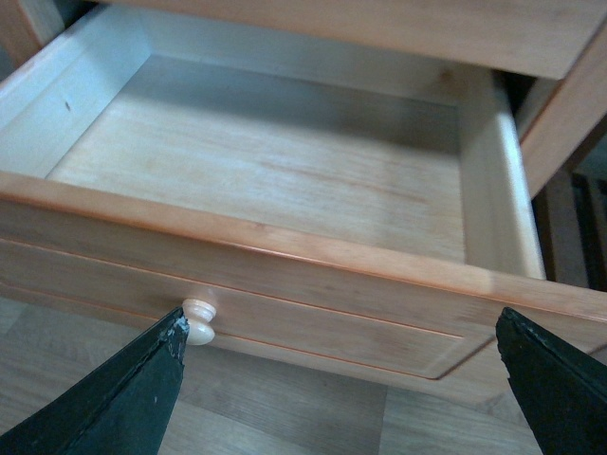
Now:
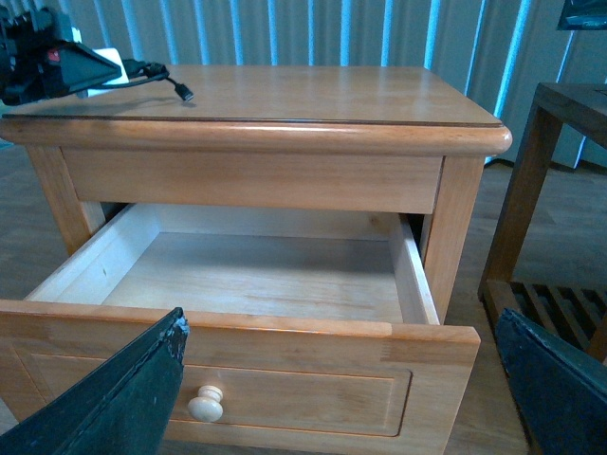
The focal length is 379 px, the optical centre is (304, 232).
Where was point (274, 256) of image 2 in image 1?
[301, 109]
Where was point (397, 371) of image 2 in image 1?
[474, 332]
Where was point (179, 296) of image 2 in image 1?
[171, 151]
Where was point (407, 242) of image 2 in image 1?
[501, 118]
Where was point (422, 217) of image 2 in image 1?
[534, 80]
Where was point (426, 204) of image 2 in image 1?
[558, 61]
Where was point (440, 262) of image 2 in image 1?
[539, 153]
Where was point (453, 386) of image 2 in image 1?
hidden
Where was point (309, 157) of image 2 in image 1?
out of view
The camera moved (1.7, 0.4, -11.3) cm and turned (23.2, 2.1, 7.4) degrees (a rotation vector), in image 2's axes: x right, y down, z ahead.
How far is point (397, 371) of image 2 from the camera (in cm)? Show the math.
In image 1: (474, 332)
Lens distortion: small
Corrected for the turn = (474, 332) rotated by (-23.2, -2.1, -7.4) degrees = (515, 494)
Parallax in y = 494 - 371 = 123 px
Pixels from centre = 494 - 232 = 262 px
Depth = (focal length * move down - pixels from centre * move ahead) / parallax = (379 * 0.4 - 262 * (-11.3)) / 123 = (151.6 - (-2960.6)) / 123 = 3112.2 / 123 = 25.3 cm
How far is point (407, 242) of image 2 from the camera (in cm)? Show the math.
In image 1: (501, 118)
Lens distortion: small
Corrected for the turn = (501, 118) rotated by (-23.2, -2.1, -7.4) degrees = (469, 253)
Parallax in x = 469 - 407 = 62 px
Pixels from centre = 469 - 304 = 165 px
Depth = (focal length * move right - pixels from centre * move ahead) / parallax = (379 * 1.7 - 165 * (-11.3)) / 62 = (644.3 - (-1864.5)) / 62 = 2508.8 / 62 = 40.5 cm
